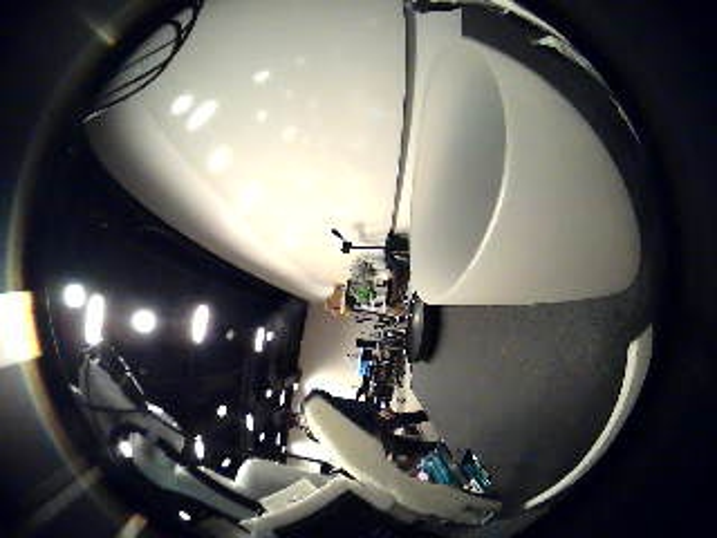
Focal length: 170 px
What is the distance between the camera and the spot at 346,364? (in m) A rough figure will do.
4.98
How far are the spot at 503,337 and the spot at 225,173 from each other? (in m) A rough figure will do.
1.45
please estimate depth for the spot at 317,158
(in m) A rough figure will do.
0.72
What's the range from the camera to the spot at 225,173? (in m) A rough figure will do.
0.85
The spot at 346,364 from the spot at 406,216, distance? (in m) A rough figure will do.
5.29
